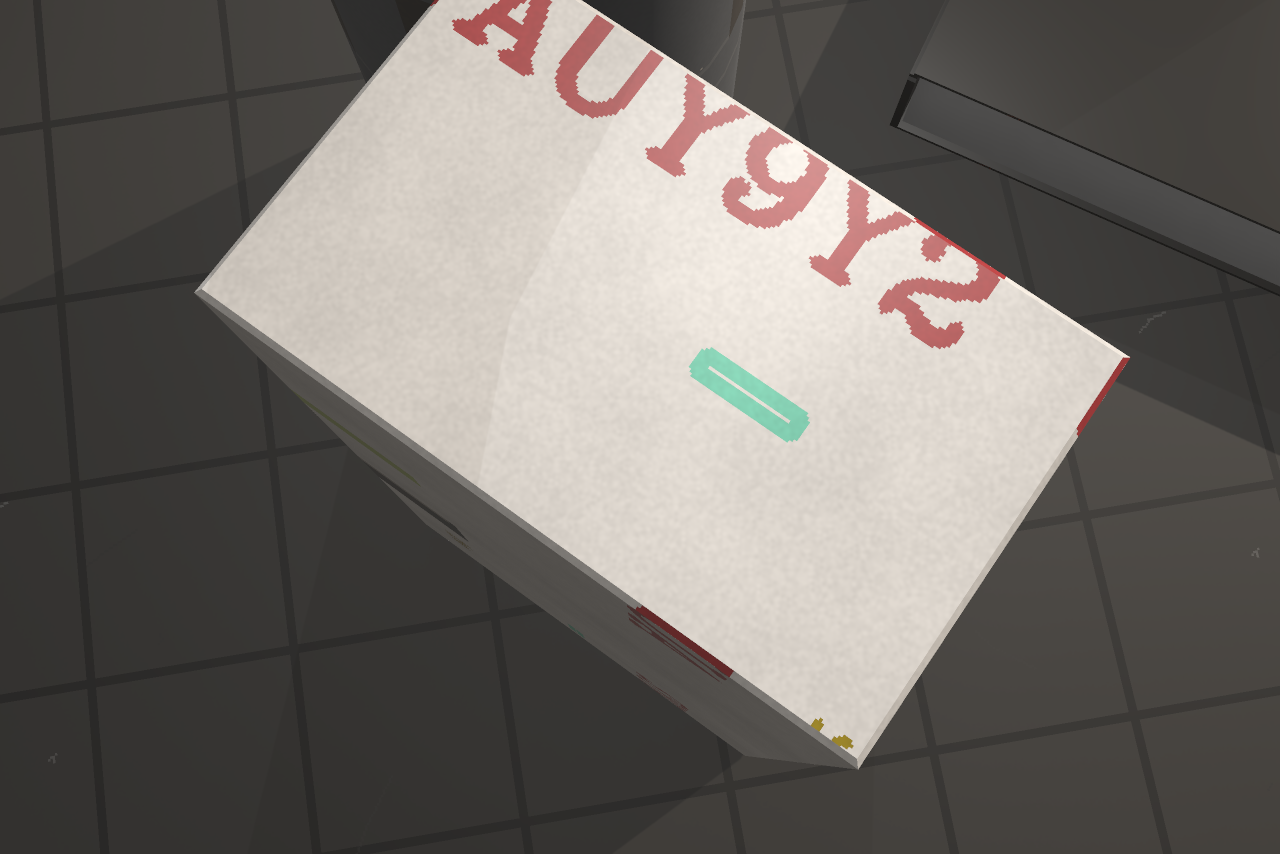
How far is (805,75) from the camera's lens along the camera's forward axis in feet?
1.168

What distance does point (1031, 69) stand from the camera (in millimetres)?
325

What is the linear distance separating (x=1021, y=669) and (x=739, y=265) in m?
0.194

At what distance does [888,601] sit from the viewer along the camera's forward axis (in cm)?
15.2

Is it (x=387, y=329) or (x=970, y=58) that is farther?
(x=970, y=58)

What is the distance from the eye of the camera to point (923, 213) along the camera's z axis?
34.8 centimetres

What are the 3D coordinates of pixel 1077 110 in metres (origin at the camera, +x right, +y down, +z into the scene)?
(0.101, -0.073, 0.322)

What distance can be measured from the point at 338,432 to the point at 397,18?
0.065 m

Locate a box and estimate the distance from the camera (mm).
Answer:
(662, 367), 158 mm

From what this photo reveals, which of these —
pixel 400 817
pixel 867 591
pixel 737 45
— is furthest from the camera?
pixel 400 817

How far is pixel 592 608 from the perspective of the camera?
0.200 m

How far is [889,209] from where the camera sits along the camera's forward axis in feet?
0.531

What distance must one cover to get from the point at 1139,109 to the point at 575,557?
227 mm

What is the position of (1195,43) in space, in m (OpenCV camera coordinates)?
(0.130, -0.090, 0.326)

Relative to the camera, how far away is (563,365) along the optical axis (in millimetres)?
158

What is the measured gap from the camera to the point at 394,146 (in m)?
0.164

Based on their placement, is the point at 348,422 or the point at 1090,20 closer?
the point at 348,422
